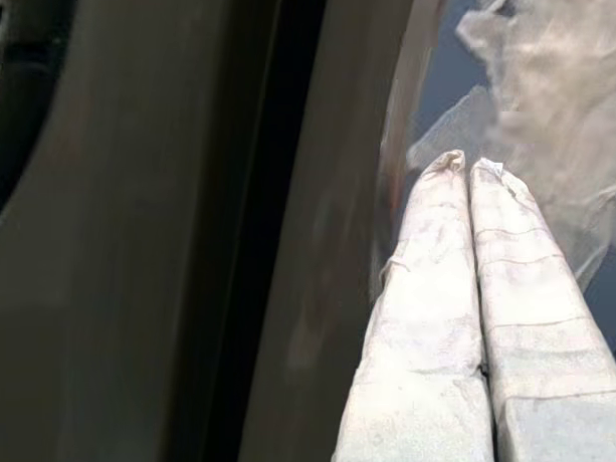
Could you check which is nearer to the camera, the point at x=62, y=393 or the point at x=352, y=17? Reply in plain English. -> Checking the point at x=62, y=393 against the point at x=352, y=17, the one with less depth is the point at x=352, y=17.
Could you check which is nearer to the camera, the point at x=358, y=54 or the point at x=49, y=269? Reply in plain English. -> Checking the point at x=358, y=54 against the point at x=49, y=269, the one with less depth is the point at x=358, y=54.
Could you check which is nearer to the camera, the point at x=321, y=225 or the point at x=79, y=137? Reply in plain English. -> Checking the point at x=321, y=225 against the point at x=79, y=137, the one with less depth is the point at x=321, y=225.
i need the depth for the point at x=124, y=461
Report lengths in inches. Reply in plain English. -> From where the picture was taken, the point at x=124, y=461 is about 13.5 inches away.
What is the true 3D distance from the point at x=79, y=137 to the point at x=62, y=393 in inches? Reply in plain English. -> The point at x=62, y=393 lies at a distance from the point at x=79, y=137 of about 5.0 inches.
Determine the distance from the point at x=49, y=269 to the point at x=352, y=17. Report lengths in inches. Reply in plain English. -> The segment joining the point at x=49, y=269 and the point at x=352, y=17 has a length of 7.4 inches.
